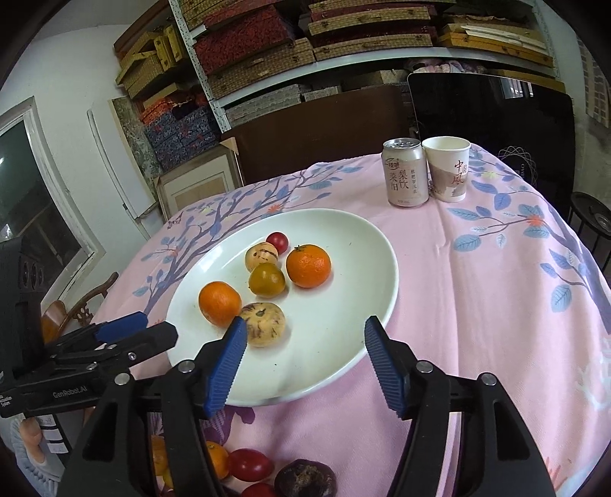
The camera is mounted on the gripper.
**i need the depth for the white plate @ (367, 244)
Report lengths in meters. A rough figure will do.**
0.24 m.

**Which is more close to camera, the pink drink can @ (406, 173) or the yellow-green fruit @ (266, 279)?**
The yellow-green fruit.

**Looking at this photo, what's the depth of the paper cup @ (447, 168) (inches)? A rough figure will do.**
10 in.

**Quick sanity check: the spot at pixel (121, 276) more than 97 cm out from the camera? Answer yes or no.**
No.

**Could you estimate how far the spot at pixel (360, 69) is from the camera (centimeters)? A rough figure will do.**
83 cm.

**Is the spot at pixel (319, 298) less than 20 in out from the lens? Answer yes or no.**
Yes.

